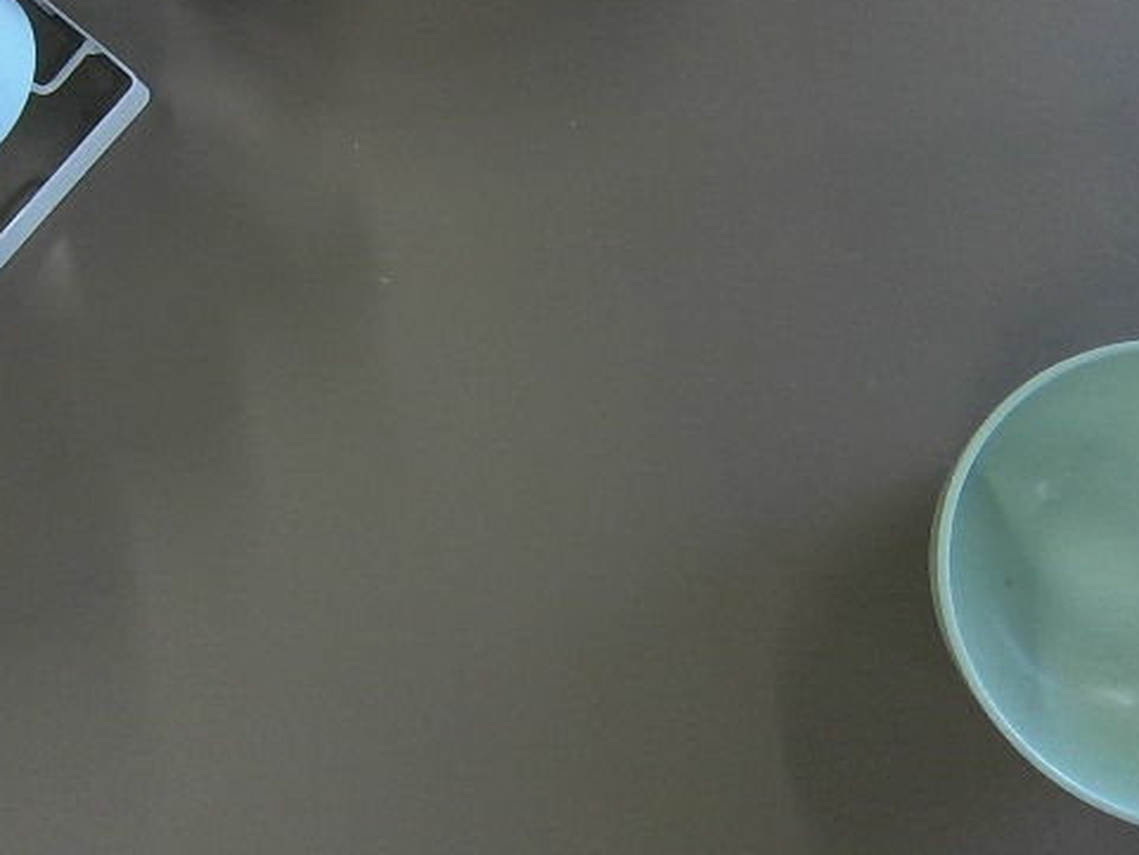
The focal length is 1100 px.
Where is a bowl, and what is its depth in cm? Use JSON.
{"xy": [1064, 519], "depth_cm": 35.5}
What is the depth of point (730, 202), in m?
0.386
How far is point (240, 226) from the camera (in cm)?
40.4
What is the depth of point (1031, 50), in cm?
38.3
